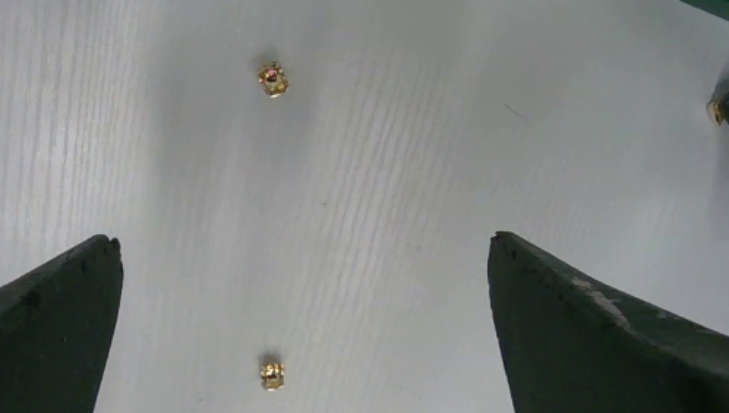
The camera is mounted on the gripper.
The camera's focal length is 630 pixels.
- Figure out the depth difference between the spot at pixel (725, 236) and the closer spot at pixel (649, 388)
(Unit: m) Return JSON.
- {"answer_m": 0.214}
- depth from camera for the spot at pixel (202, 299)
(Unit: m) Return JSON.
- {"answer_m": 0.249}
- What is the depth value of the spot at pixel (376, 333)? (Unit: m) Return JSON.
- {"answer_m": 0.271}
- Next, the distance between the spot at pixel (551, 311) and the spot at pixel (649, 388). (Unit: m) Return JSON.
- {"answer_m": 0.031}
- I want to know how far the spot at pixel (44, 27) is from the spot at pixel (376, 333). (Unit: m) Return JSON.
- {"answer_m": 0.175}
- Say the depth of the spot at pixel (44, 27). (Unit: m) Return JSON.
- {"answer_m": 0.206}
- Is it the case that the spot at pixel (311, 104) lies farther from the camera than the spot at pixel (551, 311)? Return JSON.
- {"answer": true}
